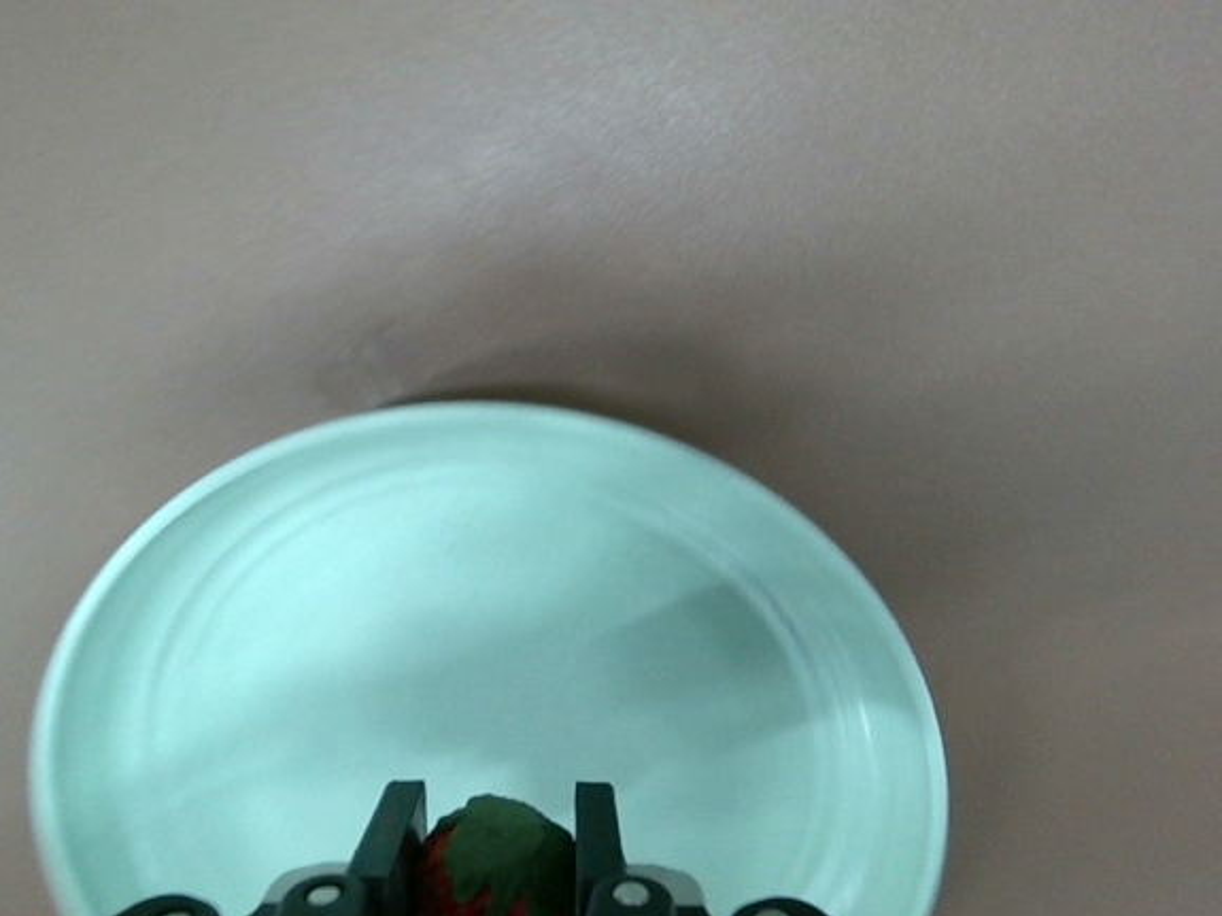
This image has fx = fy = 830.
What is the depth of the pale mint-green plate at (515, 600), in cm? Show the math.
True span ~ 17.8 cm
Opposite edges: (53, 658), (926, 691)
Span in the image = sqrt((926 - 53)**2 + (691 - 658)**2) = 874 px
Distance from the camera = focal length * true span / span in the image = 830 * 17.8 / 874 = 16.9 cm
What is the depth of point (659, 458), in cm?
15.7
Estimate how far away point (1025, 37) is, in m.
0.151
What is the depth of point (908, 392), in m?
0.171
